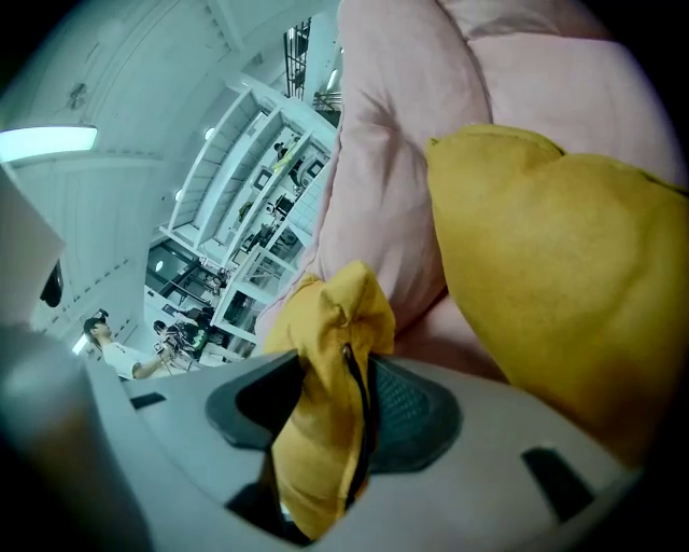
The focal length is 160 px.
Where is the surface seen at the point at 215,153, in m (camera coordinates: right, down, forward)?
(-1.363, -1.360, 1.317)

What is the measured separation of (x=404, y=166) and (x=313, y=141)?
2.209 meters

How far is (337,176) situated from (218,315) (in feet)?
4.648

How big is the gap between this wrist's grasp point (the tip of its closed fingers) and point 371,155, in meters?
0.209

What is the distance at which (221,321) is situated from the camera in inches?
46.49

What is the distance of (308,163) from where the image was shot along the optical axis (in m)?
1.601

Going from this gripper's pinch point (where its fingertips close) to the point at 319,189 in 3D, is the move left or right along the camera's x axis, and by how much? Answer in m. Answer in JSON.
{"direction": "left", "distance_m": 0.106}

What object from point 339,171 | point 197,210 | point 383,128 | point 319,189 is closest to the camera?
point 383,128

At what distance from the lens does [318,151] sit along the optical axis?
1.801 metres

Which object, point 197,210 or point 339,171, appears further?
point 197,210

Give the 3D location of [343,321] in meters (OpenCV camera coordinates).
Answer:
(0.004, 0.029, 0.098)

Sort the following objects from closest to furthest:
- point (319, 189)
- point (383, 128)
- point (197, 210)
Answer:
1. point (383, 128)
2. point (319, 189)
3. point (197, 210)

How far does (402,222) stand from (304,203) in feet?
3.102

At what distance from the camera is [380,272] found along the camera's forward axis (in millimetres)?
192

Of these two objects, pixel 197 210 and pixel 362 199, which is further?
pixel 197 210

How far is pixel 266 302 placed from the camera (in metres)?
1.170

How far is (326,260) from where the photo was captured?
0.718 feet

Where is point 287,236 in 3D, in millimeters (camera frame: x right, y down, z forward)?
(-757, -584, 2413)

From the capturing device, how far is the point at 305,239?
1095mm

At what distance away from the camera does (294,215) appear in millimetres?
1008

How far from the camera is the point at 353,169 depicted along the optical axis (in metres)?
0.183

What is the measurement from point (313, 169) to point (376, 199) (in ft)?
6.061

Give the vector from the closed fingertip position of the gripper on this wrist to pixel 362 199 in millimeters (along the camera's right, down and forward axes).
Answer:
(37, -143, 78)

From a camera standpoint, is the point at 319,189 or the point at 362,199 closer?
the point at 362,199

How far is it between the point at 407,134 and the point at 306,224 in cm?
96.3

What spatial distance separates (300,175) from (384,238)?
1.904 m
